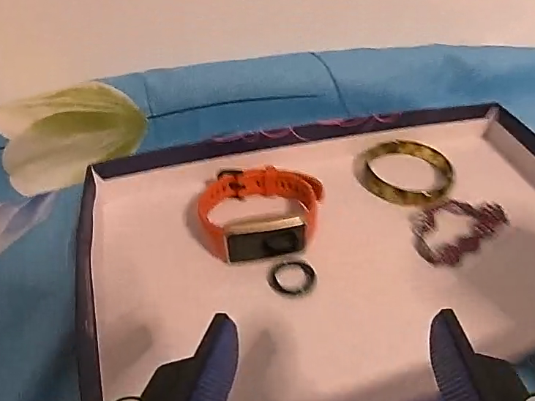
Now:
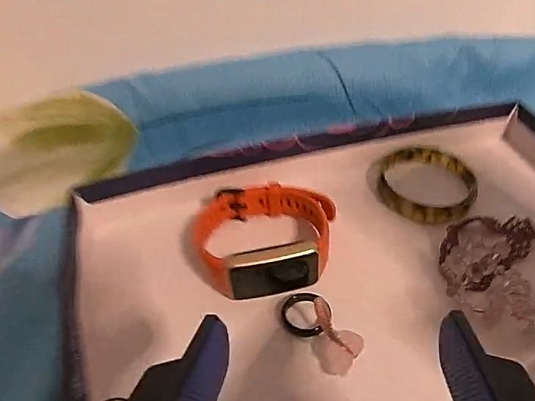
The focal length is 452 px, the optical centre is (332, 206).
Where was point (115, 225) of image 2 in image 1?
[125, 198]
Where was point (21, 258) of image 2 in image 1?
[38, 227]
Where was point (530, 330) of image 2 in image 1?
[497, 300]
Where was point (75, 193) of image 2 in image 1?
[91, 168]
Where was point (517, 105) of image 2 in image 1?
[496, 107]
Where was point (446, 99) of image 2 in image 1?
[430, 101]
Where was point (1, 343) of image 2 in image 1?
[17, 298]
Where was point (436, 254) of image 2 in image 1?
[413, 231]
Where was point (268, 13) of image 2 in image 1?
[269, 18]
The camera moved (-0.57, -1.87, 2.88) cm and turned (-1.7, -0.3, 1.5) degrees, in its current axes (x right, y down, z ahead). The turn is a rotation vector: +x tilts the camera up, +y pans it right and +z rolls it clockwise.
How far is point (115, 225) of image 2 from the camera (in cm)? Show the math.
Same point in image 1: (125, 198)
Lens distortion: too large to triangulate
Depth by eye ≈ 22.4 cm
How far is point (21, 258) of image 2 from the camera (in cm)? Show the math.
Same point in image 1: (38, 227)
Lens distortion: too large to triangulate
Depth by eye ≈ 20.7 cm
